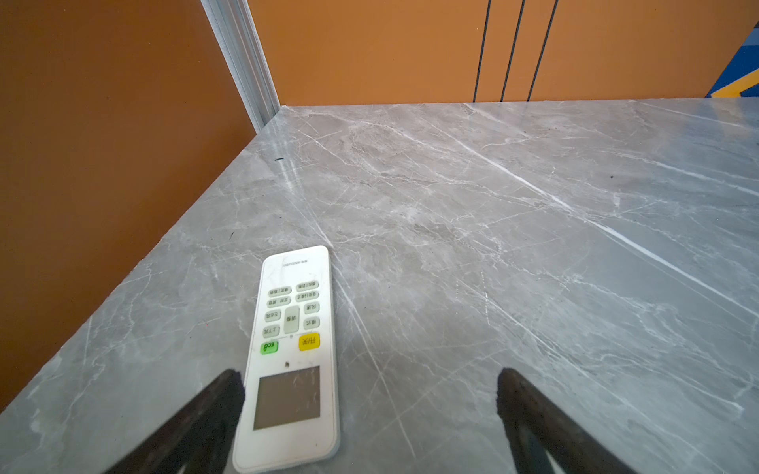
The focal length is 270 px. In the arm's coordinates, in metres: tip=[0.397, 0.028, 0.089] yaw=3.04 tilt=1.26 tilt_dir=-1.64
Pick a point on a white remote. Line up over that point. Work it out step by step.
White remote: at (288, 427)
Going straight down, the gripper lands at: (381, 435)
Offset right in the image: about -0.048 m
Offset up in the image: about 0.002 m
Image right, in the arm's axes = (cos(yaw), sin(yaw)) = (cos(3.04), sin(3.04)) = (-0.995, 0.101)
Image up, in the arm's axes = (-sin(yaw), cos(yaw)) = (-0.101, -0.995)
Move = offset right * image right + offset up * image up = -0.048 * (-0.995, 0.101) + 0.002 * (-0.101, -0.995) = (0.048, -0.007) m
Target = tip + move = (0.397, 0.028) + (0.048, -0.007) = (0.445, 0.021) m
Length of the move = sqrt(0.048^2 + (-0.007)^2) = 0.049 m
Already lined up (within 0.02 m)? 0.049 >= 0.02, so no
